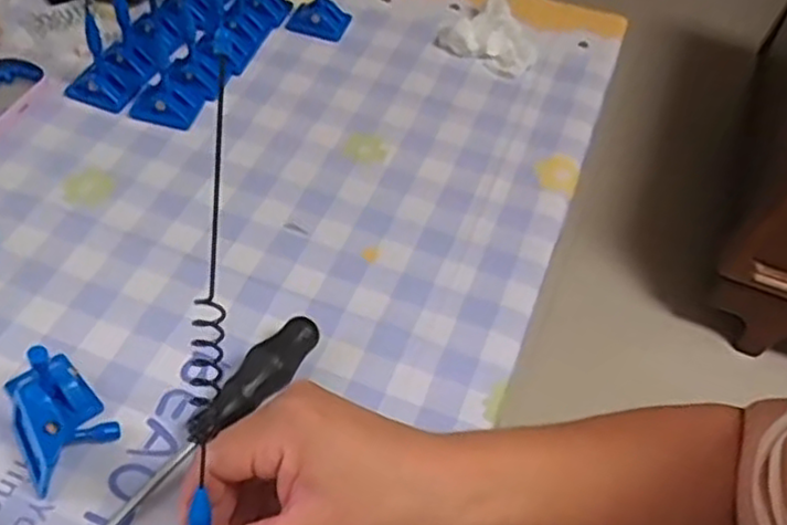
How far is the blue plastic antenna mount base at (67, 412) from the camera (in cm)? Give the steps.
Endpoints: (33, 346), (110, 443)
True size ~ 6.2 cm
Size in the image = sqrt((110 - 33)**2 + (443 - 346)**2) = 124 px
Focal length ~ 760 px
Distance from the camera = focal length * true size / size in the image = 760 * 6.2 / 124 = 38.0 cm
